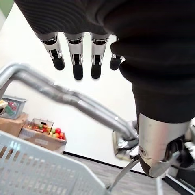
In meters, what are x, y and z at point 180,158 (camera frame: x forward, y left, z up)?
(0.186, -0.122, -0.090)

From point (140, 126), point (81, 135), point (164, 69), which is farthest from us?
point (81, 135)

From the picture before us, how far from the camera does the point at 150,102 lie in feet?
0.319

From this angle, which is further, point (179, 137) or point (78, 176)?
point (78, 176)

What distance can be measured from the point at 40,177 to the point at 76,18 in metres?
0.323

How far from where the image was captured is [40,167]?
0.879ft

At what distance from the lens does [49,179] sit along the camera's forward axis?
27.6cm

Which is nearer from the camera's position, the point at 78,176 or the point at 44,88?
the point at 44,88

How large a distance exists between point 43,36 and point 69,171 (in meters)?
0.298

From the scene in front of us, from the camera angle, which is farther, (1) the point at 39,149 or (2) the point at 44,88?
(1) the point at 39,149

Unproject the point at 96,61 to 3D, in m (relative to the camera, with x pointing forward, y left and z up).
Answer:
(0.184, 0.001, 0.054)

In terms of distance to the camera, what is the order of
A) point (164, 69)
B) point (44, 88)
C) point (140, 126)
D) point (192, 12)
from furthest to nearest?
point (44, 88) > point (140, 126) > point (164, 69) > point (192, 12)

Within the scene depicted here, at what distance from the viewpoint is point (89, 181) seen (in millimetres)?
276

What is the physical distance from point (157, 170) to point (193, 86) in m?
0.139

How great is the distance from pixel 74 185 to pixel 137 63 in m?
0.328

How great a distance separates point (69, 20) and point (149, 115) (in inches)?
3.71

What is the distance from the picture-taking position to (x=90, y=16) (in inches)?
2.55

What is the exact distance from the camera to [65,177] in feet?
0.943

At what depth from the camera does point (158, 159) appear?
0.145 meters

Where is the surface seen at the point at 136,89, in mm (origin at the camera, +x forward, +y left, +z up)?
(96, -30, 6)

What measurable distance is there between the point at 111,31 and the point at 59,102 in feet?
0.497

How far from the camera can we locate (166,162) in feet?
0.482

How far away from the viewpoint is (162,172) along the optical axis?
0.163m
